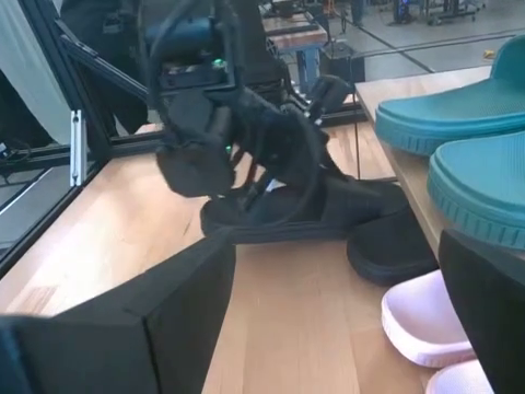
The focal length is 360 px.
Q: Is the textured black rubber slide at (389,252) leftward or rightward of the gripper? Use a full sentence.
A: With the gripper as reference, the textured black rubber slide at (389,252) sits to the right.
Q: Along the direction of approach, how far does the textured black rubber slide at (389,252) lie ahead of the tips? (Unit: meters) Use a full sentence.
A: The approach depth from the fingertips to the textured black rubber slide at (389,252) is about 0.225 m.
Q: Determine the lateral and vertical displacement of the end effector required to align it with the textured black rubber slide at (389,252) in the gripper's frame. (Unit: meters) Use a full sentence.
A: In gripper coordinates, pointing the fingers straight at the textured black rubber slide at (389,252) calls for a shift of 0.079 m right and 0.124 m down.
